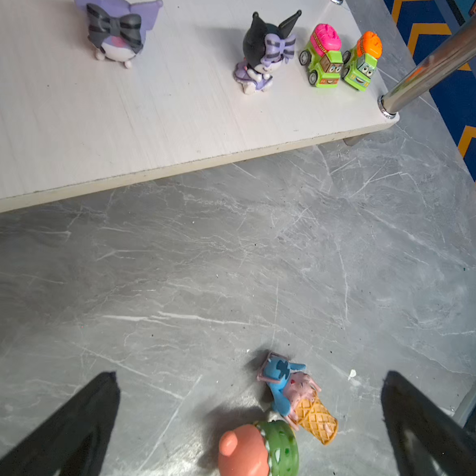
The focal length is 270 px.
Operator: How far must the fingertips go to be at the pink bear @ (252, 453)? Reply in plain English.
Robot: Right now, the pink bear @ (252, 453) is 142 millimeters from the gripper tips.
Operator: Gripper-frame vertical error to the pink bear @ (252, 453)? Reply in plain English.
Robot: The gripper's vertical error to the pink bear @ (252, 453), expressed in its own frame, is 134 millimeters down.
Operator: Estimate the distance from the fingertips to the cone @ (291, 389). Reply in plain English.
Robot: Right now, the cone @ (291, 389) is 159 millimeters from the gripper tips.
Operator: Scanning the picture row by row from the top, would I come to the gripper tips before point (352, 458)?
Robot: Yes.
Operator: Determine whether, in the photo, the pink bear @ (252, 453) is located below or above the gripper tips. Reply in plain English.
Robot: In the photo, the pink bear @ (252, 453) is below the gripper tips.
